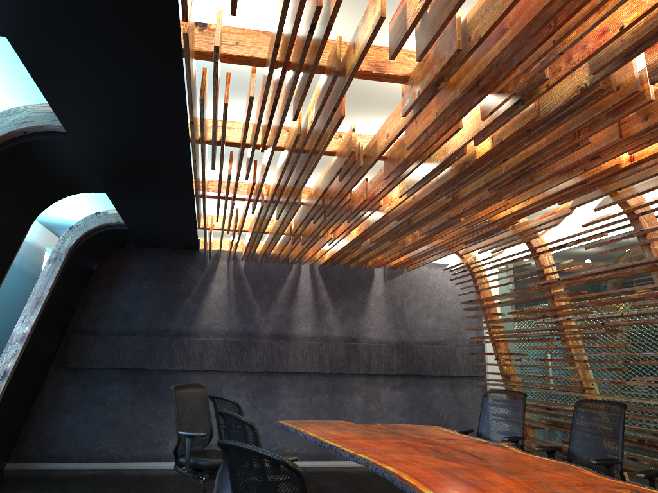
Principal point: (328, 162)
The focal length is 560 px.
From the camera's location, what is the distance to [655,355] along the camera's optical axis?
4733 millimetres

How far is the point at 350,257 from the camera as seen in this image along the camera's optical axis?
846cm

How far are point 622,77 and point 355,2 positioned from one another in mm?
1571

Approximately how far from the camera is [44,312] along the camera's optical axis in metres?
6.80

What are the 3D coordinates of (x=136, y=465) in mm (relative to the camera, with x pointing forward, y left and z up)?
(7797, 2663, -4205)

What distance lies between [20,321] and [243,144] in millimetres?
4524

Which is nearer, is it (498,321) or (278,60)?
(278,60)

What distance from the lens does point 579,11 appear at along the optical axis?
2.40 m

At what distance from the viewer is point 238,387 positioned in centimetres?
839

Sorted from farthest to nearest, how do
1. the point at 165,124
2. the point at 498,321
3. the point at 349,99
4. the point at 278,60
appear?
the point at 498,321
the point at 349,99
the point at 165,124
the point at 278,60

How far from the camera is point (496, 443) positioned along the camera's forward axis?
5.17 m

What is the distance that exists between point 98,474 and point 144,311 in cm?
216

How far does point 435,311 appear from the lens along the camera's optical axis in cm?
936

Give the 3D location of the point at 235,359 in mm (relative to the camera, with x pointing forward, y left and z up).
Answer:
(8484, 1408, -2980)

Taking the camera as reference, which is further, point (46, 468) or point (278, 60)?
point (46, 468)

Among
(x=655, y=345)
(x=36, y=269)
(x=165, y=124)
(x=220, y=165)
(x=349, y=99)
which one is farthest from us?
(x=36, y=269)

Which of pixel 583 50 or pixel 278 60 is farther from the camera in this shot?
pixel 278 60

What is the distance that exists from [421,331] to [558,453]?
309 cm

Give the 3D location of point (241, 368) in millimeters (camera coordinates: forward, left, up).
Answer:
(8454, 1316, -3105)

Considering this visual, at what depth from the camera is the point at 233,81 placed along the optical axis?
14.5 ft

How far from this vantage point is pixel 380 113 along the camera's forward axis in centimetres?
494

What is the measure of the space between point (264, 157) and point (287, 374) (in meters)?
5.14

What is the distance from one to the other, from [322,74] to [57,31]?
141cm
